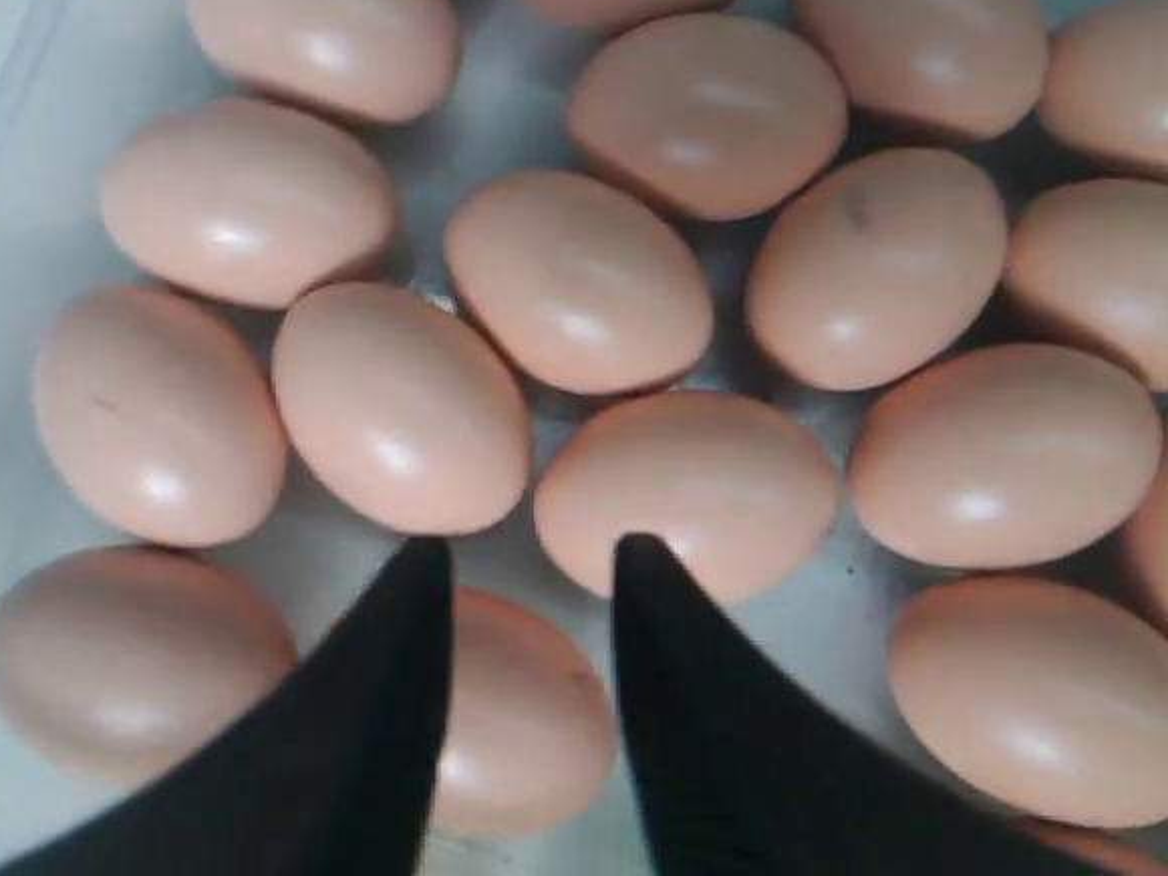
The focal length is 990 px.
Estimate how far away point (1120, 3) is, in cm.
20.5
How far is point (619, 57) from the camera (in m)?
0.197
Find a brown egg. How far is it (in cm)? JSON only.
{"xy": [709, 111], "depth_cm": 19.3}
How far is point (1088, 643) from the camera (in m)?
0.178
